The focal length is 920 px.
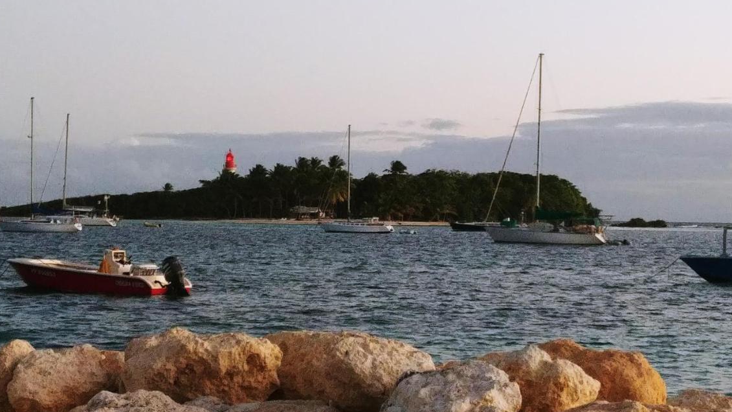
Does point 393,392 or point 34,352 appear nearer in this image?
point 393,392

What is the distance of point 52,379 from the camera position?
909cm

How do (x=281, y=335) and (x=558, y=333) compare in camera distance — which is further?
(x=558, y=333)

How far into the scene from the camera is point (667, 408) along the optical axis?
7749 mm

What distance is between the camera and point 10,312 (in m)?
26.4

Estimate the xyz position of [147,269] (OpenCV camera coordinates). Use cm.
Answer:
(-728, 210, 3059)

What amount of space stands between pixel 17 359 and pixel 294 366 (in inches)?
118

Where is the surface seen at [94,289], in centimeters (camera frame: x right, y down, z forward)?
(-899, 275, 3035)

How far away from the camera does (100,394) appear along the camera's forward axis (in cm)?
826

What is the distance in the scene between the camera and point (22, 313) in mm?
26278

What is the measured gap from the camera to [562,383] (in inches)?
318

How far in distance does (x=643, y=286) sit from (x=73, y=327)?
28329 mm

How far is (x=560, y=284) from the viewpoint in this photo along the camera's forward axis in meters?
43.0

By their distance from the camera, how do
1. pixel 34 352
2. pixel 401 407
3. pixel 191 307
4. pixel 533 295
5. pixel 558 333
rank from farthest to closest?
1. pixel 533 295
2. pixel 191 307
3. pixel 558 333
4. pixel 34 352
5. pixel 401 407

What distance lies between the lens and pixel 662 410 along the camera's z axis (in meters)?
7.71

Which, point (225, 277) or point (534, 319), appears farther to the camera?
point (225, 277)

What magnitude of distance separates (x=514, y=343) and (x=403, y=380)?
14332 mm

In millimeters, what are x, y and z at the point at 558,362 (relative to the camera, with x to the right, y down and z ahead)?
(1729, 1406, 8296)

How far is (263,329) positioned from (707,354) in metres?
11.0

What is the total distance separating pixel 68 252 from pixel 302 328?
147ft

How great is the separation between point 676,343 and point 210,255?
4426cm

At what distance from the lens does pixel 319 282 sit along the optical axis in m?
40.5

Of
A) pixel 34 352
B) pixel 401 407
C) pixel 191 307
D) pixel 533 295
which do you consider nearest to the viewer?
pixel 401 407
